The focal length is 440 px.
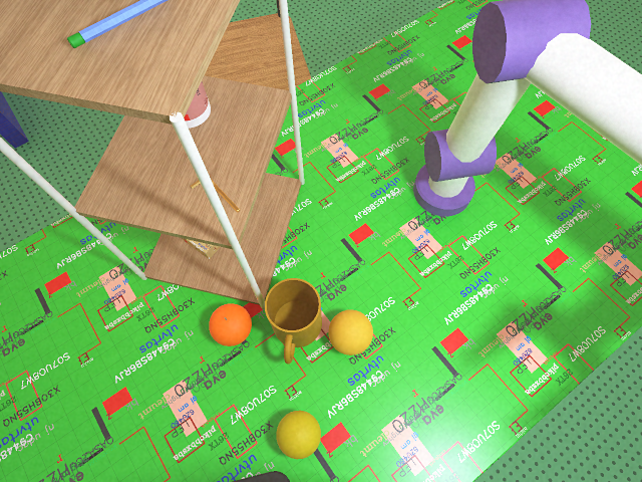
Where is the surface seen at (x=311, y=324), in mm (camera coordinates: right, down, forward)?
(-14, 124, 658)

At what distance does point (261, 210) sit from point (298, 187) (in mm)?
87

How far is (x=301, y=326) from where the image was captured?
76.1 centimetres

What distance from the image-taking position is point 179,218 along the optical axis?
57.5 centimetres

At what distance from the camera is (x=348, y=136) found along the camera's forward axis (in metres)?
0.937

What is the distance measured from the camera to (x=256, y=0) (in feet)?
7.754

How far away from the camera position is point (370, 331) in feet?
2.309

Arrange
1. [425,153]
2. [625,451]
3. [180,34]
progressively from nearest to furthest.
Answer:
[180,34], [425,153], [625,451]

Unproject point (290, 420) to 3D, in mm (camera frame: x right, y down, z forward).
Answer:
(-45, 261, 647)

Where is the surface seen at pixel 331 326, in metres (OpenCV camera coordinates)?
(0.017, 0.137, 0.710)

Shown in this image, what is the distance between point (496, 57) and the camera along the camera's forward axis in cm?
49.3

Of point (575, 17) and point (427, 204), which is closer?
point (575, 17)

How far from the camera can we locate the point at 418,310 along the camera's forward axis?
773 millimetres

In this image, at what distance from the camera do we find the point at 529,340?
74.8cm

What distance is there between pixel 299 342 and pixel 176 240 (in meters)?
0.309

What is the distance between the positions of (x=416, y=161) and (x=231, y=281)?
1.449ft

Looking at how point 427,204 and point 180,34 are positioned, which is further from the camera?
point 427,204

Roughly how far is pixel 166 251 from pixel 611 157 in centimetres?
90.0

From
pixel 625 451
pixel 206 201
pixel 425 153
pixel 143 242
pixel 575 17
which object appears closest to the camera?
pixel 575 17

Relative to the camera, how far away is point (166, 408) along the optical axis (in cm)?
71.3

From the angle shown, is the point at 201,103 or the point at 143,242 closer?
the point at 201,103

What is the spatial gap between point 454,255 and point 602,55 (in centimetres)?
42.0

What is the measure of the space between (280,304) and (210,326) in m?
0.122
